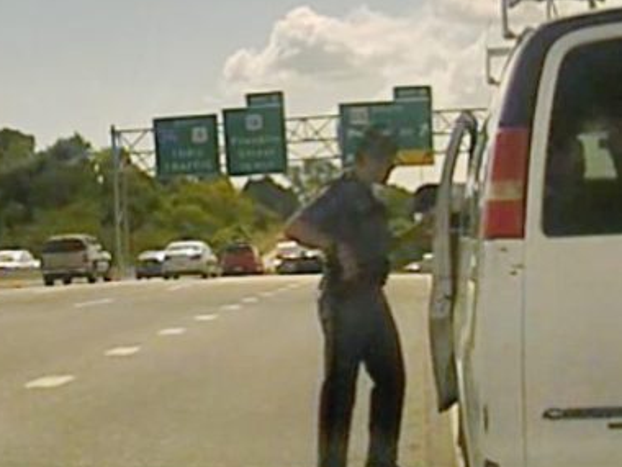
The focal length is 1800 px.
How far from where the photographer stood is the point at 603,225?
5.86 meters

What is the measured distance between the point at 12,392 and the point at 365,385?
3109 millimetres

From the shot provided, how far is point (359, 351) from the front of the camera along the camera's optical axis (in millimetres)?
9395

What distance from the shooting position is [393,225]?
969cm

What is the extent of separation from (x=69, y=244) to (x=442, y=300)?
163 feet

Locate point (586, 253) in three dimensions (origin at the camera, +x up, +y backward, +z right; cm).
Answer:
(-6, -582, 90)

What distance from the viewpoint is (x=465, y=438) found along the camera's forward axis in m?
7.49

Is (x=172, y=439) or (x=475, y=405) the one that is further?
(x=172, y=439)

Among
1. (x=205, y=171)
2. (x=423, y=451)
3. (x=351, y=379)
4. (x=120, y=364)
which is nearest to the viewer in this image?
(x=351, y=379)

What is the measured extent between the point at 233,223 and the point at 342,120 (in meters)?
10.9

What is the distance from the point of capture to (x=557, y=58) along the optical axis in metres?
6.01

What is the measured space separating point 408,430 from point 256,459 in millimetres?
1829

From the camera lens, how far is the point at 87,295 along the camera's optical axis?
3878cm

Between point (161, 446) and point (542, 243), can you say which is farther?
point (161, 446)

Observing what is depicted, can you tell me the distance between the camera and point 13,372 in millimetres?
17641

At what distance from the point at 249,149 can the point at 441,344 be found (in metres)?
50.1

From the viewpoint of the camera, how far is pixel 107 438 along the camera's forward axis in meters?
12.1

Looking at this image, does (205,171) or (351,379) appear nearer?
(351,379)

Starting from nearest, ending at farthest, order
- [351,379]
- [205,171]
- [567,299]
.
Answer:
[567,299]
[351,379]
[205,171]

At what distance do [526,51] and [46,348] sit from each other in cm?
1566

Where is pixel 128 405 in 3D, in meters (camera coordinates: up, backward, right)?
(-1.35, -14.21, -1.43)

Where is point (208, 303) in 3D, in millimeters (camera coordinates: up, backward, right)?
(-1258, -32282, -1826)

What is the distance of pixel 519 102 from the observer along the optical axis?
5.99 meters
